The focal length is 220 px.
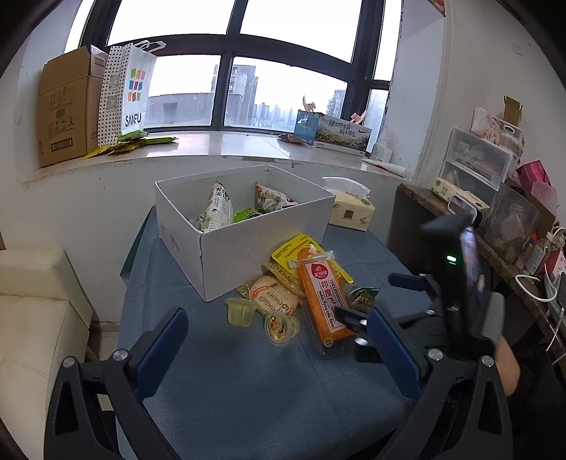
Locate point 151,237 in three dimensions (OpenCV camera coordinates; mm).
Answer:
(-264, -15, 397)

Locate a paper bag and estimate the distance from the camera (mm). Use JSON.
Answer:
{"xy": [127, 99], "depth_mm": 514}

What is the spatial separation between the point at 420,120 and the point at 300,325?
0.905m

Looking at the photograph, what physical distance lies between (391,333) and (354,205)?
0.485m

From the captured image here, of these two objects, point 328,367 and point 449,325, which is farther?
point 328,367

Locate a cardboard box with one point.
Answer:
(67,105)

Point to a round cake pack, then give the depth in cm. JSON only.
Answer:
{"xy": [270, 295], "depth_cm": 30.8}

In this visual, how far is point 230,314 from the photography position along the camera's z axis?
267mm

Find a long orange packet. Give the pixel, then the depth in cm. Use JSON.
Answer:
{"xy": [320, 301], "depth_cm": 29.3}

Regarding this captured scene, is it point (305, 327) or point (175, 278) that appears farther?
point (175, 278)

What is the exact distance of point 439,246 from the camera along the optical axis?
4.68 inches

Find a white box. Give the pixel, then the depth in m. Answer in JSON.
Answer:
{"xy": [247, 243], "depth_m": 0.295}

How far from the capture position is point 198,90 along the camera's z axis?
2.598 feet

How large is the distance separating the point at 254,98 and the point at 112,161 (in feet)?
2.559

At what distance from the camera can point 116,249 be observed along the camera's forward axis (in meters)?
0.535

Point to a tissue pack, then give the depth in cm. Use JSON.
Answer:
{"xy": [350, 210], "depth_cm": 53.2}

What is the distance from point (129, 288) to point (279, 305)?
0.243 meters

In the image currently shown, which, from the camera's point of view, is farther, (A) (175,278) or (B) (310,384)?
(A) (175,278)

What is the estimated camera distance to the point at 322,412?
192 mm

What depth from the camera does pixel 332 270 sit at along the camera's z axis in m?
0.324

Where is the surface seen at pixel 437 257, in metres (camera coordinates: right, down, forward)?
(0.110, 0.009, 0.121)

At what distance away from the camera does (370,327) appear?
0.103m

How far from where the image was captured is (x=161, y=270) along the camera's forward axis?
0.330 meters
